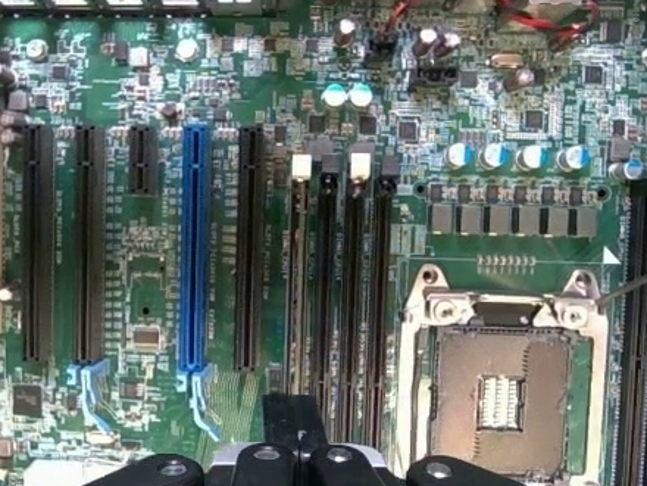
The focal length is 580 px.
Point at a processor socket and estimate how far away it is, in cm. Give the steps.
Location: (505, 396)
Opposite edges: (397, 368), (604, 380)
Size in the image = sqrt((604 - 397)^2 + (380 - 368)^2) = 207 px
Real size: about 7.7 cm
Distance = focal length * real size / size in the image = 580 * 7.7 / 207 = 21.6 cm
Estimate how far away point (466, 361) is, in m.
0.216
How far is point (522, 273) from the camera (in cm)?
21.5
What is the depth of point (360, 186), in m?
0.205
